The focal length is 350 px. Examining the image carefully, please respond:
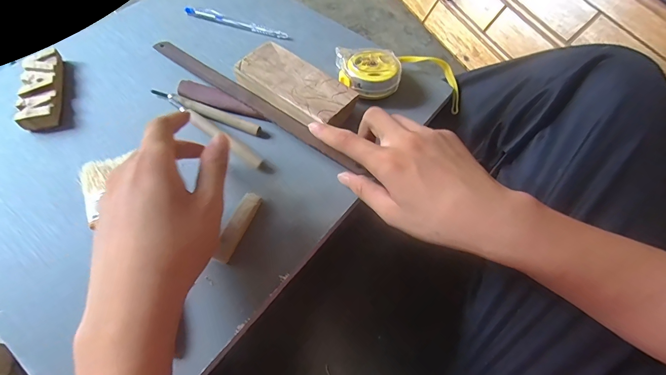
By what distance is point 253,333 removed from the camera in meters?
0.48

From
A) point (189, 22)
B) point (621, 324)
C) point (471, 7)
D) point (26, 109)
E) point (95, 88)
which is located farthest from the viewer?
point (471, 7)

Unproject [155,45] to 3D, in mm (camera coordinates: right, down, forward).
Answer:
(-219, -176, 430)

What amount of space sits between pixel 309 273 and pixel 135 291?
0.34 metres

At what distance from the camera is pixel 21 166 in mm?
336

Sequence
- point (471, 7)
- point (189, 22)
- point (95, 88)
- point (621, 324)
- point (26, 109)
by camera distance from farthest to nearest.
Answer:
point (471, 7) > point (189, 22) > point (95, 88) > point (26, 109) > point (621, 324)

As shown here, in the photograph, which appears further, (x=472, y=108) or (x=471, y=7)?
(x=471, y=7)

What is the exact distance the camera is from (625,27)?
39.0 cm

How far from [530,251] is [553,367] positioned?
15.4 cm

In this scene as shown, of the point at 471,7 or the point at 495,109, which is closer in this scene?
the point at 495,109

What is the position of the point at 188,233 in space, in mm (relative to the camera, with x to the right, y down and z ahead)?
(-89, 28, 213)

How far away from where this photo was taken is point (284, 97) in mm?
352

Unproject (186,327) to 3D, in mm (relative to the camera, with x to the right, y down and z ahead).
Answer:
(-114, 109, 270)

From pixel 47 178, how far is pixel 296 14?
1.151ft

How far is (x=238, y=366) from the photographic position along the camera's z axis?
460mm

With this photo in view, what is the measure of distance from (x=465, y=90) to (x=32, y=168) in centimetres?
47.1

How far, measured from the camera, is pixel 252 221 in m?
0.31

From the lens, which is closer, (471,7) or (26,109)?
(26,109)

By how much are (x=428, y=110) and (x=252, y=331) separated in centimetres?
37.2

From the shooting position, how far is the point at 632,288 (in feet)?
0.81

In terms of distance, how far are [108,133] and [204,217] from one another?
0.22m

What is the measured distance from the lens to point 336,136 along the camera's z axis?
0.30 m

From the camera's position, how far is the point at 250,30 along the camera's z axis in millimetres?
448
